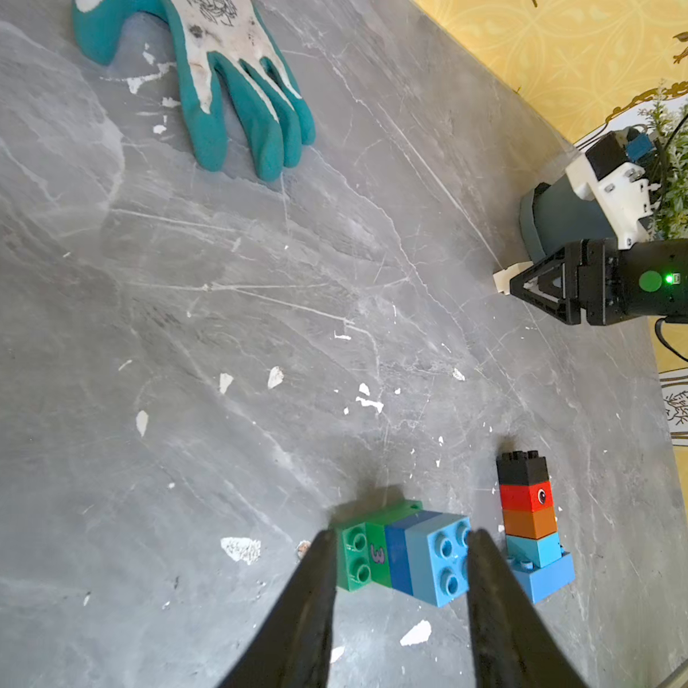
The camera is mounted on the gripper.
<question>The light blue brick at column 540, row 550: still ahead of the fingertips after they advance 70 mm in the direction they face? Write 1 for yes and 0 for no.</question>
<answer>1</answer>
<question>Estimate the left/right move needed to align the gripper with the light blue brick at column 540, row 550.</question>
<answer>Roughly 117 mm right for the light blue brick at column 540, row 550.</answer>
